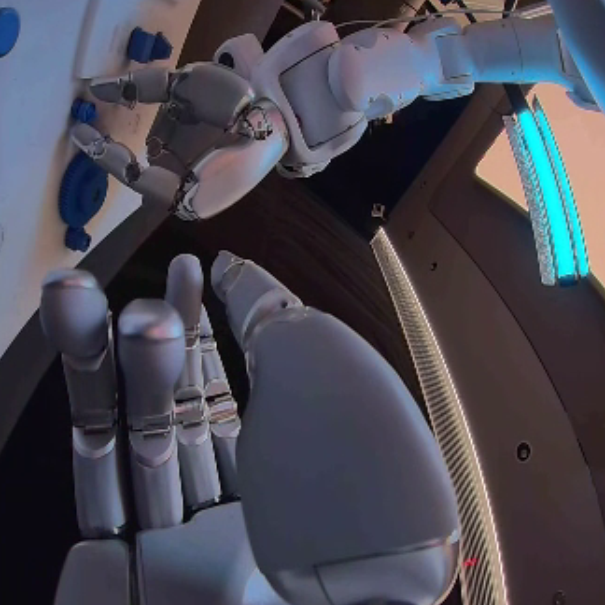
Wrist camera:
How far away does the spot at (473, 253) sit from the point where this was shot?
~1.82 m.

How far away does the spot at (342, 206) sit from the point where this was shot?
~2.93 m.

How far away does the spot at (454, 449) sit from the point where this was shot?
~1.33 m.

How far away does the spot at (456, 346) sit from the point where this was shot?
~1.66 m.

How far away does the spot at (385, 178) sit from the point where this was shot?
~2.85 m.

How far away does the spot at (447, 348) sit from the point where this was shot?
~1.72 m.

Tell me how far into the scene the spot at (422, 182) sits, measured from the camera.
~2.72 m.

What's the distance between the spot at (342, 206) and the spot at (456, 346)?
~1.82 m.

